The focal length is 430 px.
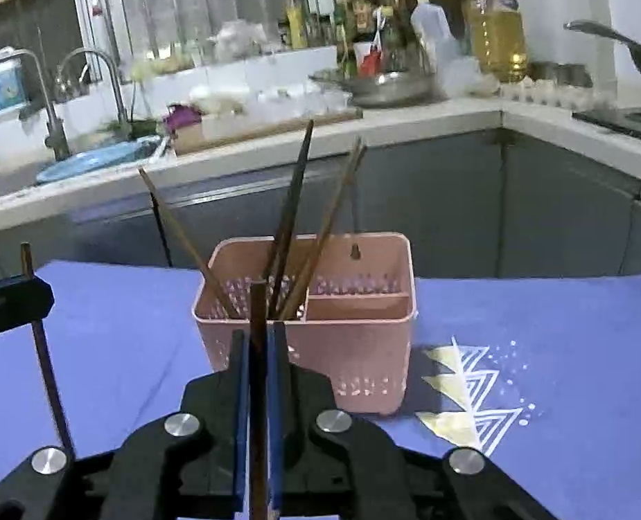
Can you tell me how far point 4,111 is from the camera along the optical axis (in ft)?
3.275

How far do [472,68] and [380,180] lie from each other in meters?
0.414

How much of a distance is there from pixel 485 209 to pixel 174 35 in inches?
43.73

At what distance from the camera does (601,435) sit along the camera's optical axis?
27.5 centimetres

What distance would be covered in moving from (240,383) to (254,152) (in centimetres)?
69.8

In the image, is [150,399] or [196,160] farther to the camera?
[196,160]

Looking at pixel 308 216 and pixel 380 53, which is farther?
pixel 380 53

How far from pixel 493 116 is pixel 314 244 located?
0.686m

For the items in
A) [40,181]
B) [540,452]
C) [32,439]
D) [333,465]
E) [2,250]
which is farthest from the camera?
[40,181]

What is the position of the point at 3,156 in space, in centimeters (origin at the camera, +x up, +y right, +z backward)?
(32.1, -98.9, -104.6)

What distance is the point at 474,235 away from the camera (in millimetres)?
957

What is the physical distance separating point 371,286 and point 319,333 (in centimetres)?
9.8

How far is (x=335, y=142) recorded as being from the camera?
0.779m

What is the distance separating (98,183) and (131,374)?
1.485 ft

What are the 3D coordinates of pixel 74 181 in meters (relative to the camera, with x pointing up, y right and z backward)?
(0.154, -0.482, -0.733)

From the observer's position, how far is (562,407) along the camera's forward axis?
12.26 inches

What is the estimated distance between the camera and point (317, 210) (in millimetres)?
828

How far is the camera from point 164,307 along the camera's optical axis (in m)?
0.510

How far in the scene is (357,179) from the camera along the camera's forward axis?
32.60 inches

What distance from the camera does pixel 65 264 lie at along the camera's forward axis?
65.2cm

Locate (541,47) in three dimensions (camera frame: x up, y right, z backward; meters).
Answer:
(0.614, 0.690, -1.044)

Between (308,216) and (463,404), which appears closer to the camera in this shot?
(463,404)

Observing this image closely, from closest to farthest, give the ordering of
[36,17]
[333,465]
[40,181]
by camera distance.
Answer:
[333,465] → [40,181] → [36,17]
